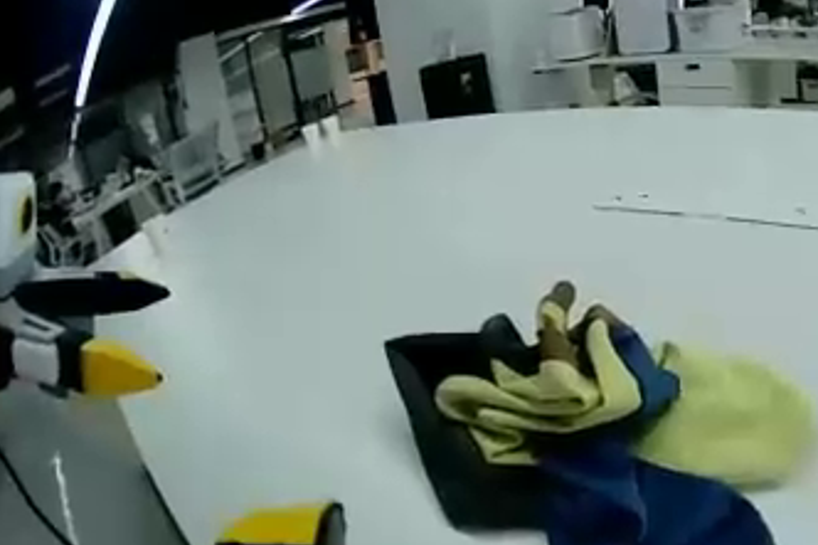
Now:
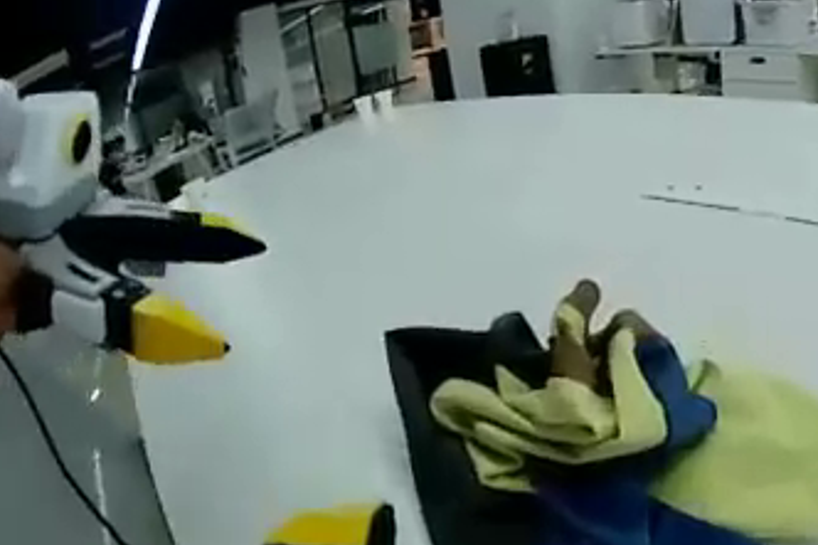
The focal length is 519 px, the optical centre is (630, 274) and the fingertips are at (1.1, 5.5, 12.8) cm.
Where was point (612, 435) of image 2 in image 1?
[598, 403]
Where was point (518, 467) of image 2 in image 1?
[519, 443]
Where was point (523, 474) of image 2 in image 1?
[524, 449]
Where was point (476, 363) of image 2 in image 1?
[473, 360]
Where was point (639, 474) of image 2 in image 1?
[620, 438]
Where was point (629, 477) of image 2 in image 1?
[612, 440]
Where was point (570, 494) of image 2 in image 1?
[566, 459]
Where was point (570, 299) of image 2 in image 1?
[550, 297]
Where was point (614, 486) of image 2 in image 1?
[601, 448]
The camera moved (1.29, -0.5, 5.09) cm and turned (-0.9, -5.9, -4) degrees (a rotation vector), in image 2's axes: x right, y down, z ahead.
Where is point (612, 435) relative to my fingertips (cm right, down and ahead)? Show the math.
Same point in image 1: (598, 403)
Lens distortion: small
Corrected for the turn = (598, 403) rotated by (0.9, 5.9, 4) degrees = (643, 393)
Disparity in y = 393 − 435 = -42 px
Pixels from centre = 393 − 274 = 119 px
Depth = (focal length × move down − pixels from centre × move ahead) / disparity = (519 × (-0.5) − 119 × 5.09) / (-42) = (-259.5 − 605.71) / (-42) = -865.21 / (-42) = 20.6 cm
Right of the camera ≈ -0.8 cm
Down from the camera ≈ 6.6 cm
From the fingertips = (right, down, depth) − fingertips = (-0.8, 6.6, 20.6) − (1.1, 5.5, 12.8) = (-1.9, 1.1, 7.8) cm
Would closing now pinch that exact spot? no
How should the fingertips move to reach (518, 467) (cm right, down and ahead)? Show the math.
Same point in image 1: (519, 443)
Lens distortion: small
Corrected for the turn = (519, 443) rotated by (0.9, 5.9, 4) degrees = (563, 425)
Disparity in x = 563 − 518 = 45 px
Pixels from centre = 563 − 630 = -67 px
Depth = (focal length × move right − pixels from centre × move ahead) / disparity = (519 × 1.29 − (-67) × 5.09) / 45 = (669.51 − (-341.03)) / 45 = 1010.54 / 45 = 22.5 cm
Right of the camera ≈ -5.2 cm
Down from the camera ≈ 8.9 cm
From the fingertips = (right, down, depth) − fingertips = (-5.2, 8.9, 22.5) − (1.1, 5.5, 12.8) = (-6.3, 3.4, 9.7) cm
Would closing now pinch that exact spot? no
